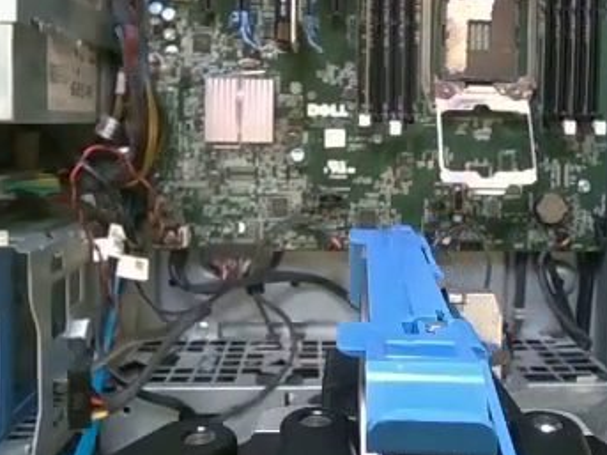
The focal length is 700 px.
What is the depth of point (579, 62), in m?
0.48
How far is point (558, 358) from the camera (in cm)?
45.3
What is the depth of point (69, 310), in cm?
37.8
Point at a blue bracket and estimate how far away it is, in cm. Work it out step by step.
Position in the image: (434, 408)
Edges: (364, 407), (495, 382)
Size in pixels = √((495 − 364)² + (407 − 382)²) = 133 px
True size ≈ 2.1 cm
Distance = focal length × true size ÷ size in pixels = 700 × 2.1 ÷ 133 = 11.1 cm
